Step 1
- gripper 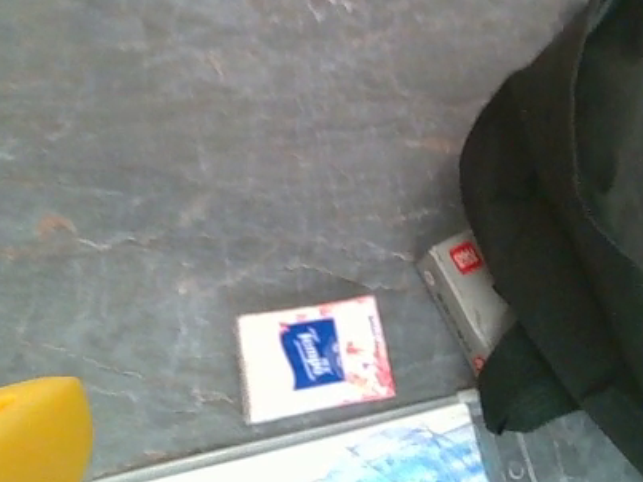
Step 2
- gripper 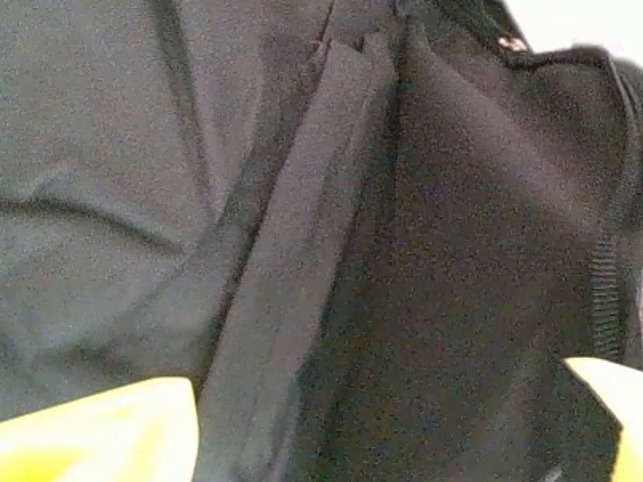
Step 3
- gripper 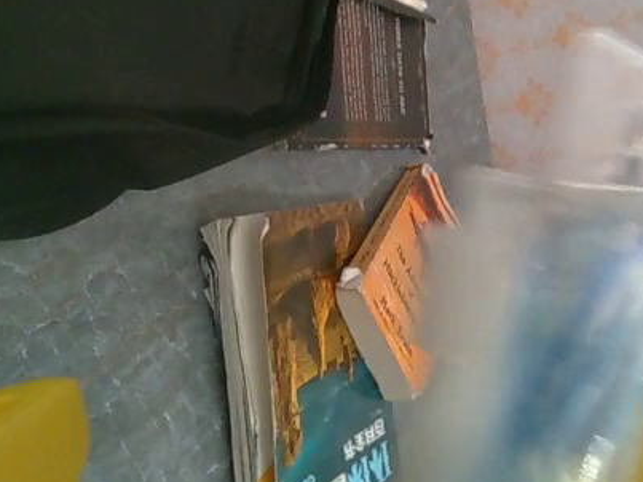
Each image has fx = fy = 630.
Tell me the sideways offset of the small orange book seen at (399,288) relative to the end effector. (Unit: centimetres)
1.9 right
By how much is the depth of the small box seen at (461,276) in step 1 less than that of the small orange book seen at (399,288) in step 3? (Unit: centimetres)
12.2
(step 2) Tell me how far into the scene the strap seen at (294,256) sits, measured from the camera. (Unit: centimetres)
25.8
